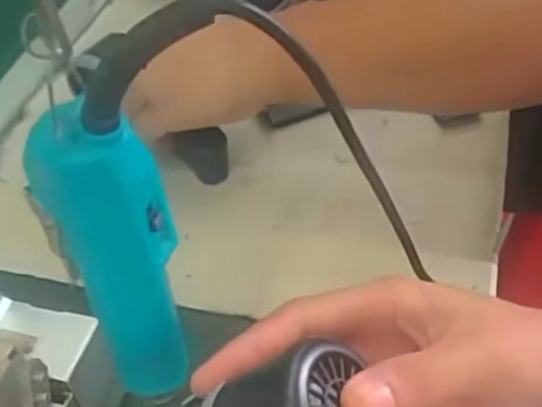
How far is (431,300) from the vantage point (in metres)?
0.290

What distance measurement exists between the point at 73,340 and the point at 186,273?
0.411 ft

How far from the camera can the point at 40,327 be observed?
36.6 cm

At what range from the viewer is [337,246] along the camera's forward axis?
496mm

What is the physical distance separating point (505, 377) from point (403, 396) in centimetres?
4.8

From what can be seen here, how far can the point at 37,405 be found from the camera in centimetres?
33.5

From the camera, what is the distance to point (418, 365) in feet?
0.805

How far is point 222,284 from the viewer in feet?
1.576

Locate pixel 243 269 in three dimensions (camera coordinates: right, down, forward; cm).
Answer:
(-1.9, 4.6, 48.5)

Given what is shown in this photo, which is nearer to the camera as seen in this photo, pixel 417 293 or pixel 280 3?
pixel 417 293

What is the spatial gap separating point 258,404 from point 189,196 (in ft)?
0.999

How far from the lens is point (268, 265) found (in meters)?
0.488

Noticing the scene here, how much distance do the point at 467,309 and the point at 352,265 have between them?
8.25 inches

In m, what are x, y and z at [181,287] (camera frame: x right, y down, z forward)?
(-0.061, 0.058, 0.476)

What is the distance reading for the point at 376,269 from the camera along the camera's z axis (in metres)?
0.494

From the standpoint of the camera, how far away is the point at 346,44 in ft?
1.346

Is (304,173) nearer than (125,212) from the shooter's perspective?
No

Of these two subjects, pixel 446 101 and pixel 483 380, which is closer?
pixel 483 380

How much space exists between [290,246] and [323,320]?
0.203 m

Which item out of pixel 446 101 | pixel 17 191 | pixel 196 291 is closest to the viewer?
pixel 446 101

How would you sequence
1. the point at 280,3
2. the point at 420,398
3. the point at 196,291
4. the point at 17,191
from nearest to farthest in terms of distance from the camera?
the point at 420,398, the point at 196,291, the point at 17,191, the point at 280,3

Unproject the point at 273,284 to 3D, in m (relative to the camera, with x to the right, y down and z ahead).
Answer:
(0.002, 0.058, 0.487)

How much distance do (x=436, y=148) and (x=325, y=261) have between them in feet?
0.452
